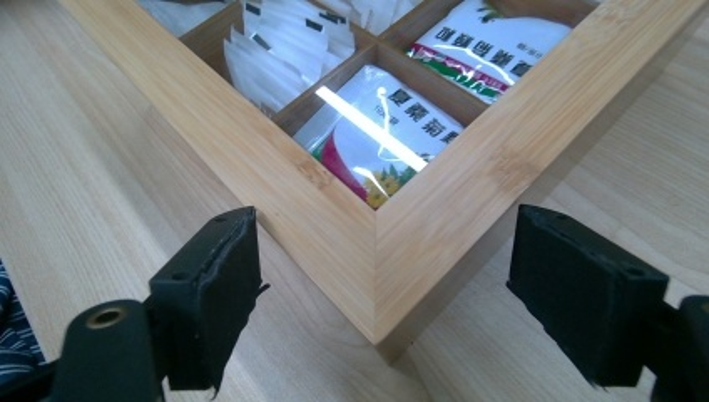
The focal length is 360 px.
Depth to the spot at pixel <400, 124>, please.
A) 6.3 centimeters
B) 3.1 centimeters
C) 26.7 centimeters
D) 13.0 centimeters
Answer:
D)
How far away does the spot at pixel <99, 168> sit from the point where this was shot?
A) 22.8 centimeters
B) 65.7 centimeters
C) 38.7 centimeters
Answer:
A)
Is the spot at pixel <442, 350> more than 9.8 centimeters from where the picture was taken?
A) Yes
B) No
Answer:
A)
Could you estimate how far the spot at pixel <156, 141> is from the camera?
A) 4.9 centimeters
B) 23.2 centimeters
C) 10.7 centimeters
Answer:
B)
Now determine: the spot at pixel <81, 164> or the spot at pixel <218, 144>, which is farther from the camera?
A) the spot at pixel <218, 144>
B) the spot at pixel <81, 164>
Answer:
B)
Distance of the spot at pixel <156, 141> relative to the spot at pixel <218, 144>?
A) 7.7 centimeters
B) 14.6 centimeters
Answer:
B)
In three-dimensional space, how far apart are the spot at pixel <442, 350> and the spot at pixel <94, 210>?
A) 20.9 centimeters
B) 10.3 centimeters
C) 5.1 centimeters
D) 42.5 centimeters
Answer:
A)
